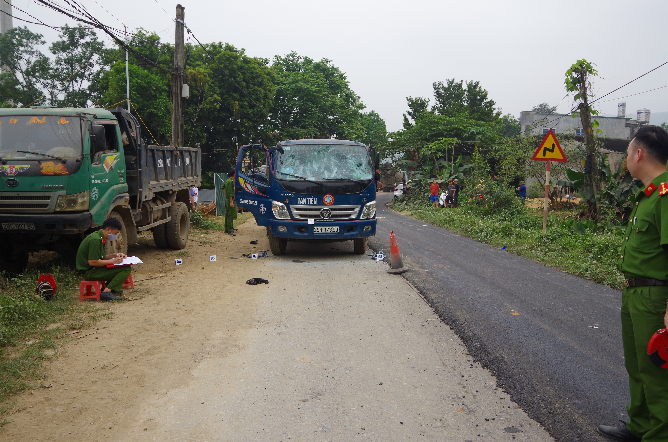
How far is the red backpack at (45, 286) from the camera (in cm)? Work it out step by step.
Edges: (52, 275), (40, 296)
True span ≈ 33.7 cm
Span in the image = √((52 − 40)² + (296 − 275)²) = 24 px
Focal length ≈ 460 px
Distance from the camera = focal length × true span ÷ span in the image = 460 × 33.7 ÷ 24 = 645.9 cm
